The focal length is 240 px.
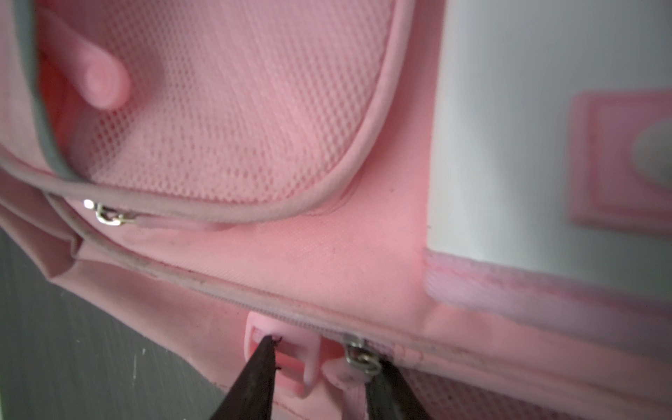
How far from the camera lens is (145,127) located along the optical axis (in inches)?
2.46

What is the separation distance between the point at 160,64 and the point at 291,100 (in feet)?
0.123

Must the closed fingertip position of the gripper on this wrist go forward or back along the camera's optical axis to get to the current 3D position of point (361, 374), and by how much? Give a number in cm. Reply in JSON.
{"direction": "back", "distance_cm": 2.0}

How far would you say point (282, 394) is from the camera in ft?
0.300

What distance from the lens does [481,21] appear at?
5.0 cm

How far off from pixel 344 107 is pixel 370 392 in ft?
0.263

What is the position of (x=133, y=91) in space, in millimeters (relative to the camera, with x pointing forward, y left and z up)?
(62, 50, 30)

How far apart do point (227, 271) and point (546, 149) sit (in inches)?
3.44

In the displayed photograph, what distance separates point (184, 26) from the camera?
6.1 cm

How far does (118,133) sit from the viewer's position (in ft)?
0.203

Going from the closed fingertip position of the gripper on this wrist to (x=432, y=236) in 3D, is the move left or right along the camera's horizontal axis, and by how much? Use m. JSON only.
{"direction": "right", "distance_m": 0.028}

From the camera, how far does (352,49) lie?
5.3 cm

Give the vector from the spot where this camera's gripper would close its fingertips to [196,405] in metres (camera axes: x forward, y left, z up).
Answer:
(0.056, 0.079, -0.065)

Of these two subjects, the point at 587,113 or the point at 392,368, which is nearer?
the point at 587,113

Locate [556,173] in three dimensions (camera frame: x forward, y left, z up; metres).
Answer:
(0.049, -0.049, 0.008)

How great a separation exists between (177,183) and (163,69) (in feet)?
0.095

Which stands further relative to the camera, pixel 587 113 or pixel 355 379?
pixel 355 379

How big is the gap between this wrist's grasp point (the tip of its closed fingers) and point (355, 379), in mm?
22

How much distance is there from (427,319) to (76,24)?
115mm

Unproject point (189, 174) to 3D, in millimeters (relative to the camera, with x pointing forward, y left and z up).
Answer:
(59, 33, 9)

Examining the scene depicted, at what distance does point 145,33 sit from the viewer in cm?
6.1

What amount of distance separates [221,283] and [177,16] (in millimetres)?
72

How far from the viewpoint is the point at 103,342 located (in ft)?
0.581

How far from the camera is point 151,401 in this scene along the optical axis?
0.161m
